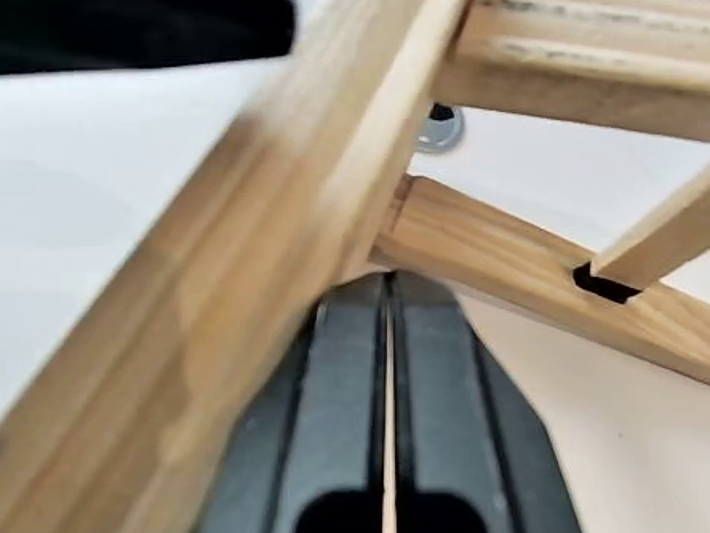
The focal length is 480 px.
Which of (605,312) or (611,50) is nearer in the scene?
(611,50)

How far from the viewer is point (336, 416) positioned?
2.48 inches

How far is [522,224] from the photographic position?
0.220 metres

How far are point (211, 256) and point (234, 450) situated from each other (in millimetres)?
33

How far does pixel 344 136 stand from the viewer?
0.329 feet

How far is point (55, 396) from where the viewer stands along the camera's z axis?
72 mm

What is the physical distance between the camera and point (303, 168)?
94mm

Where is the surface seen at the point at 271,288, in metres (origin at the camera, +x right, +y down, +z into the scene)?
(-0.014, 0.004, 0.082)

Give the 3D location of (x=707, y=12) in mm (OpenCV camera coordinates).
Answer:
(80, -57, 107)

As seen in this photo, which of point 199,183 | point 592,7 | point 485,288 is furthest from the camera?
point 485,288

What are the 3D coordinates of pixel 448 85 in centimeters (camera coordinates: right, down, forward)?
(2.3, -4.5, 12.1)

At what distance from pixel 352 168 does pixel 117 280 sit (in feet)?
0.156

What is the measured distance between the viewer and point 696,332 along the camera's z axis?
227 millimetres

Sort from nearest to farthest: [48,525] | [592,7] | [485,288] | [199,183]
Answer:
1. [48,525]
2. [199,183]
3. [592,7]
4. [485,288]

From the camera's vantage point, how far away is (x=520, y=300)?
21.4 cm

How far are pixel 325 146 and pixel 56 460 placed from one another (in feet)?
0.223

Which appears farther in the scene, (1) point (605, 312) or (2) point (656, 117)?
(1) point (605, 312)

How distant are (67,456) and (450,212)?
0.173m

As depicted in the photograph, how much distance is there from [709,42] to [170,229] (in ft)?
0.388

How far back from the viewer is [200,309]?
0.256 feet

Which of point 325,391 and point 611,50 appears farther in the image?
point 611,50

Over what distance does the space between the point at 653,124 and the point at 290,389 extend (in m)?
0.104

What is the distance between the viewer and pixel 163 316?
0.254ft
